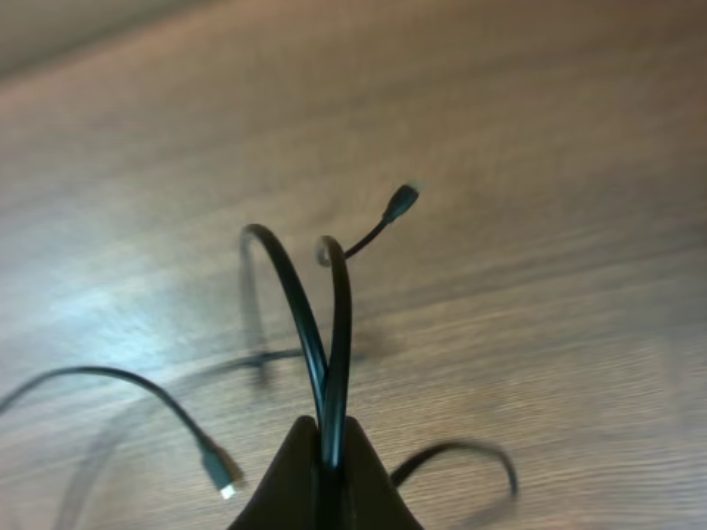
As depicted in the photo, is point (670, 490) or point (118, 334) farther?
point (118, 334)

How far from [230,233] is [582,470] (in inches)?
10.24

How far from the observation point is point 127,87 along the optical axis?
12.68 inches

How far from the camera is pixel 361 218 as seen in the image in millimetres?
304

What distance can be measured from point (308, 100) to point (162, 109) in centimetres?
10.2

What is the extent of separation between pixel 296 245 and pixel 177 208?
87mm

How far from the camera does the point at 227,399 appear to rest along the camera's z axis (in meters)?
0.31

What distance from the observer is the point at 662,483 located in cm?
28.3

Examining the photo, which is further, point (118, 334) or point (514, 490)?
point (118, 334)

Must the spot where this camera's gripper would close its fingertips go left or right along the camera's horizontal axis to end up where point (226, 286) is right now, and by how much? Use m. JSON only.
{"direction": "left", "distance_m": 0.079}

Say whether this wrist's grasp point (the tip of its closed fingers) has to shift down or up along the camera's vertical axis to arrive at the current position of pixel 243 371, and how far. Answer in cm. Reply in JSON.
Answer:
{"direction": "down", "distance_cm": 3.5}

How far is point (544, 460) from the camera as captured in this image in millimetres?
290

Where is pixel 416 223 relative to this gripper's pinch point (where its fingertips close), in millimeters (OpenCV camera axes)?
(44, -61, 205)

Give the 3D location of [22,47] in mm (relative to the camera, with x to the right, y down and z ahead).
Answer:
(-229, -151, 316)

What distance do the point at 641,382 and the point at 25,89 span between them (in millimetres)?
452

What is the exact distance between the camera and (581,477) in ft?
0.94

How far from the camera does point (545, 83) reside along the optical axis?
0.29 metres

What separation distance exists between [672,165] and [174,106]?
1.027ft

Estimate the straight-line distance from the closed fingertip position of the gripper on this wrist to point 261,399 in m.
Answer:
0.23

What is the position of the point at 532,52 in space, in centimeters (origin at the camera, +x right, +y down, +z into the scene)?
(10.9, -13.0, 29.5)

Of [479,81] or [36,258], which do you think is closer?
[479,81]

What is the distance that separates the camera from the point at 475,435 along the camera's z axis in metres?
0.29

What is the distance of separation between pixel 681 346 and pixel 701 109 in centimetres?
13.8

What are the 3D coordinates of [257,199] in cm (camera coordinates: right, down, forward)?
(-6.4, -4.3, 31.1)

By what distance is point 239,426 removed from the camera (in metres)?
0.31
